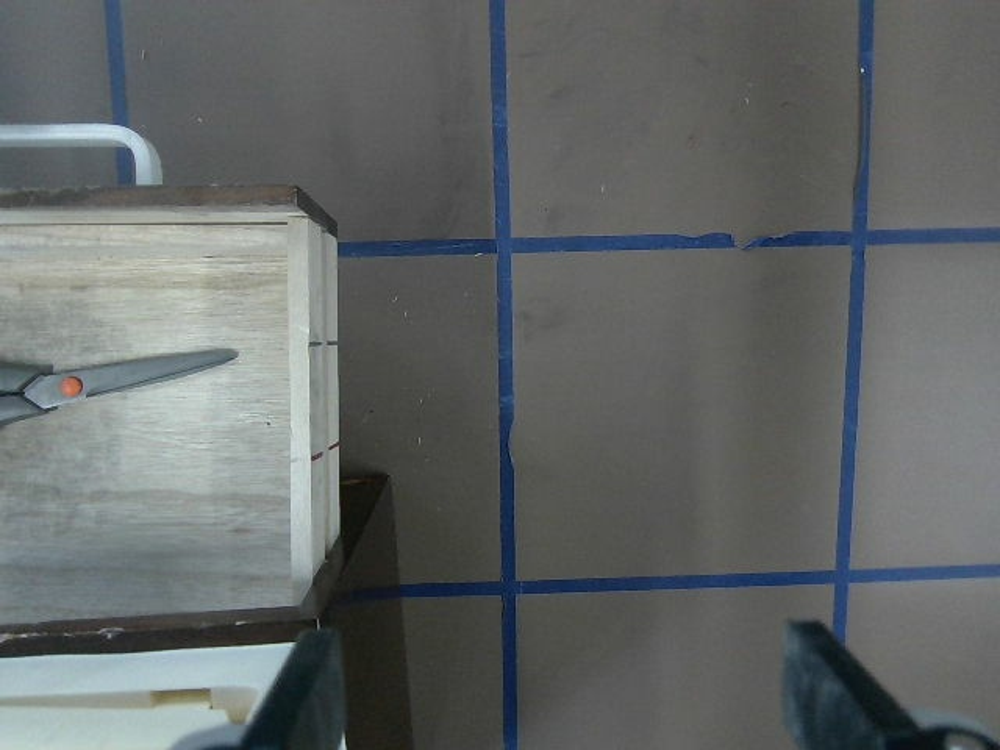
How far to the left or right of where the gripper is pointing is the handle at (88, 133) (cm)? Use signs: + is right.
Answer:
-20.2
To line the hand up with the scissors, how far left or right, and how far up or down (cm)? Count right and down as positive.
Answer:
-24.9, -3.0
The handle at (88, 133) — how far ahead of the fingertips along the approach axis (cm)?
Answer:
18.3
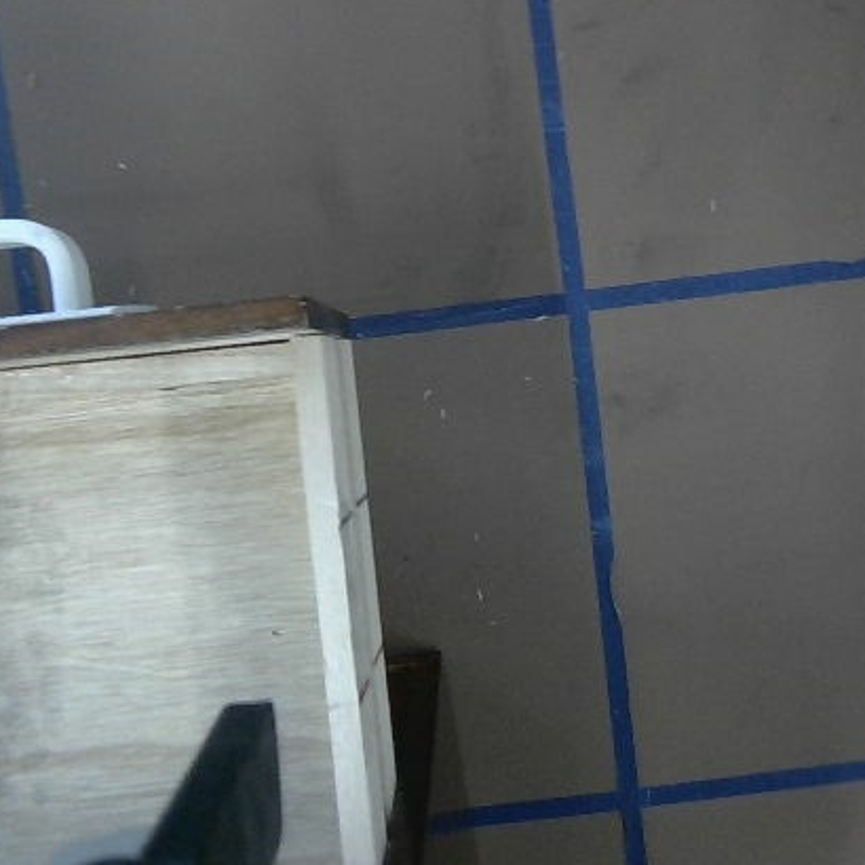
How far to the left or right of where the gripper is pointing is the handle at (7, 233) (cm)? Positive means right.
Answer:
-16.0
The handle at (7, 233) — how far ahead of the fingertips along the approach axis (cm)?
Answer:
14.2
